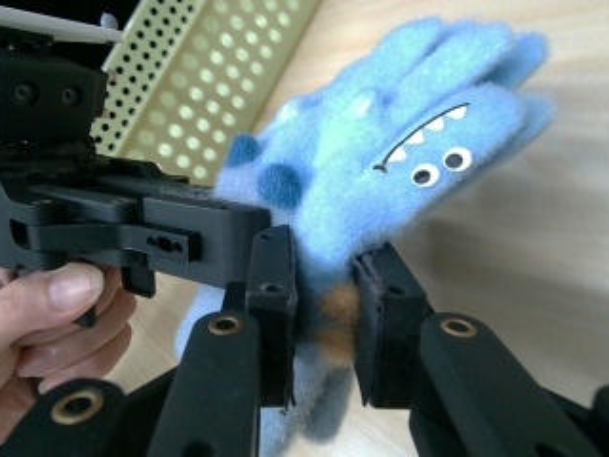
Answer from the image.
depth of the point at [579, 376] relative to the cuff at pixel [328, 315], how much more
About 3.7 centimetres
In three-dimensional space, how far apart are the cuff at pixel [328, 315] and the point at [77, 168]?
About 13.4 centimetres
Please compare the point at [476, 349] and the point at [602, 98] and say which is nearer to the camera.
The point at [476, 349]
